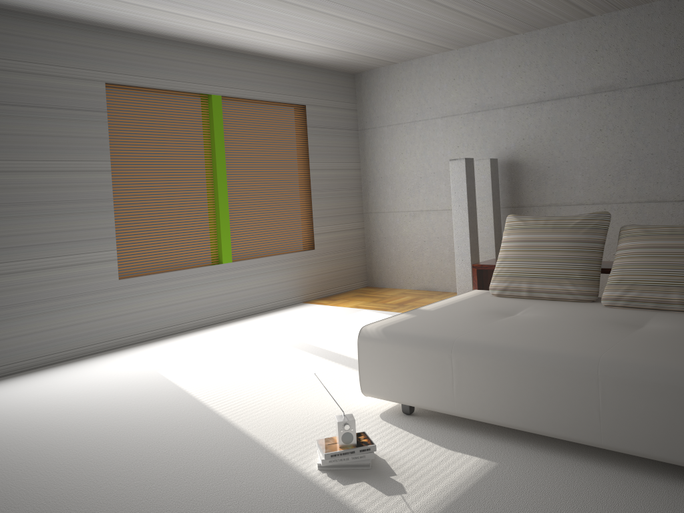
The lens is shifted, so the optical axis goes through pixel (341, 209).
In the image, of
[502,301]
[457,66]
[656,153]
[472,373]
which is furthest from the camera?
[457,66]

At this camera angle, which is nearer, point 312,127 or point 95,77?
point 95,77

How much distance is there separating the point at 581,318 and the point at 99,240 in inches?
170

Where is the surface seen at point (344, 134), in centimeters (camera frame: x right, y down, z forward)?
(3, -107, 845)

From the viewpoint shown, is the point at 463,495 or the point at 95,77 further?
the point at 95,77

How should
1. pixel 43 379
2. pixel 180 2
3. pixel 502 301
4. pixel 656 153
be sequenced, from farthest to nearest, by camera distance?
1. pixel 656 153
2. pixel 180 2
3. pixel 43 379
4. pixel 502 301

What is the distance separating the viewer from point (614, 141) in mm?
6386

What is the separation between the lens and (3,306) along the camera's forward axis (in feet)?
16.4

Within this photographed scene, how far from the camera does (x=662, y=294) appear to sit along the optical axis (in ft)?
11.8

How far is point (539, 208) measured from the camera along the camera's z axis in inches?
274

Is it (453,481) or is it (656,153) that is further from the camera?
(656,153)

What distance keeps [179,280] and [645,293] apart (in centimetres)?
449

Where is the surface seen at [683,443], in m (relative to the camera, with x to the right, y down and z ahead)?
(1.45, 1.00, 2.51)

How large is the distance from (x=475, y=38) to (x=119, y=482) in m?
6.02

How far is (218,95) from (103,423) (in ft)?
13.3

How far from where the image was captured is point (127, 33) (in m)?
5.95

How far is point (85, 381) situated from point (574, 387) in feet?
12.2

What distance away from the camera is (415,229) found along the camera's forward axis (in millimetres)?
8127

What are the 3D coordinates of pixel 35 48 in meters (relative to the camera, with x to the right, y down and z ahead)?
(-2.73, -1.44, 5.27)

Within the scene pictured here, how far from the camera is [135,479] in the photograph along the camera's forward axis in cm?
293

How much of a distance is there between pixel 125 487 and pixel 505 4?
5229 mm

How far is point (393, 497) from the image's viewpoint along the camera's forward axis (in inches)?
102

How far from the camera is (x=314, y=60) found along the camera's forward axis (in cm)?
770
